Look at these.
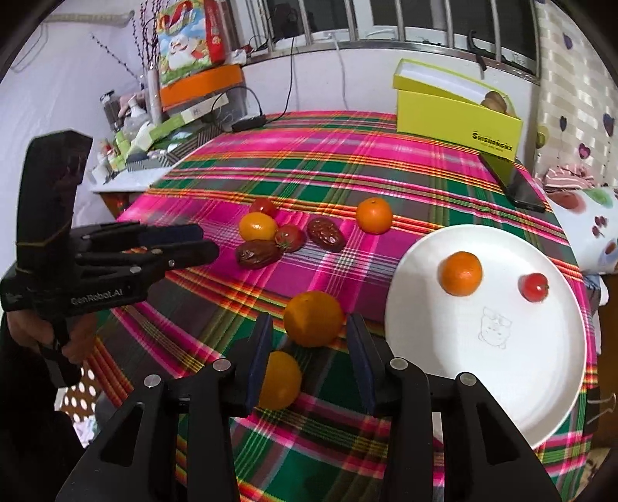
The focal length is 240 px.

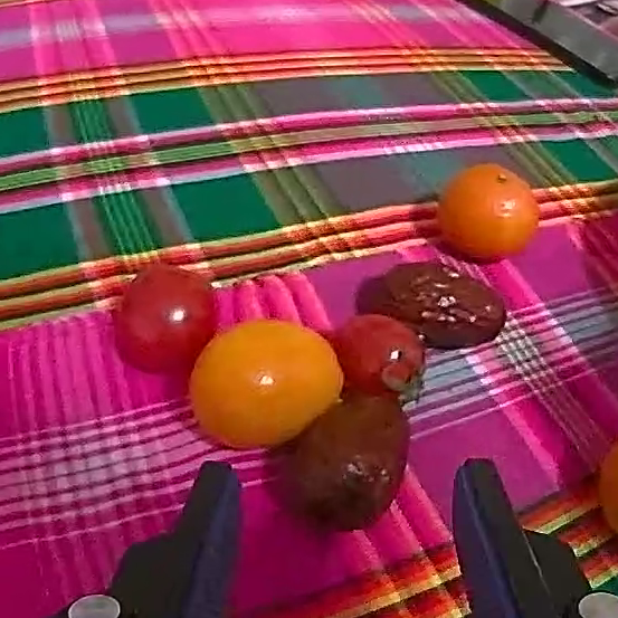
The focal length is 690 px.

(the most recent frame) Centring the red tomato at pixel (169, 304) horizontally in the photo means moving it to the right.
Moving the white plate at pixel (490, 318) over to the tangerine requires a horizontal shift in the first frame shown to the left.
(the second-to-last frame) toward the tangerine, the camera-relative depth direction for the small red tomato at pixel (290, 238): closer
